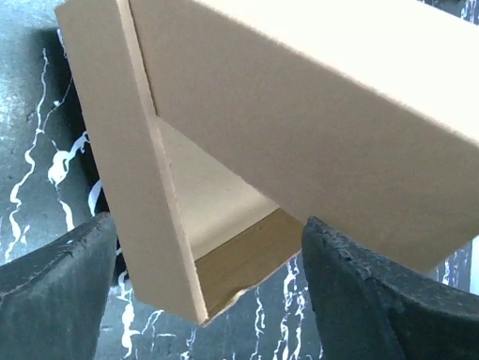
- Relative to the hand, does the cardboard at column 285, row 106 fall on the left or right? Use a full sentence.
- The cardboard at column 285, row 106 lies to the gripper's right.
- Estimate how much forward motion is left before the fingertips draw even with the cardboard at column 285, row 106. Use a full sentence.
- The remaining forward travel before the fingers are even with the cardboard at column 285, row 106 is 2.6cm.
